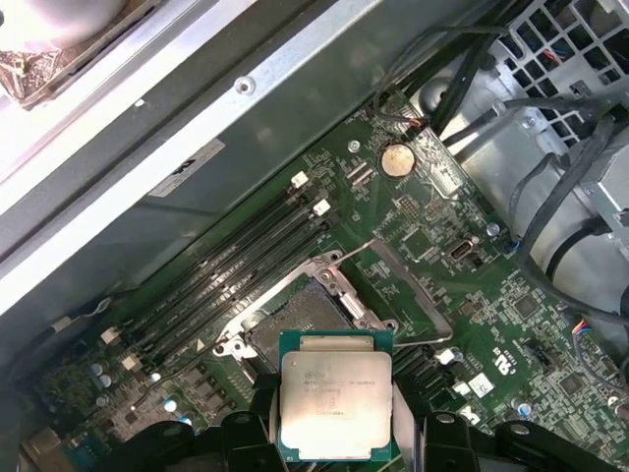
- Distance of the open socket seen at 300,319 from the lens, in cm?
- 25 centimetres
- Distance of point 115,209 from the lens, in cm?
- 10 centimetres
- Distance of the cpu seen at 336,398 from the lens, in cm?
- 14 centimetres
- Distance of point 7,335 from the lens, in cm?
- 16 centimetres
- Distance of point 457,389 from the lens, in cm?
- 23 centimetres
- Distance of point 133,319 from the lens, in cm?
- 25 centimetres
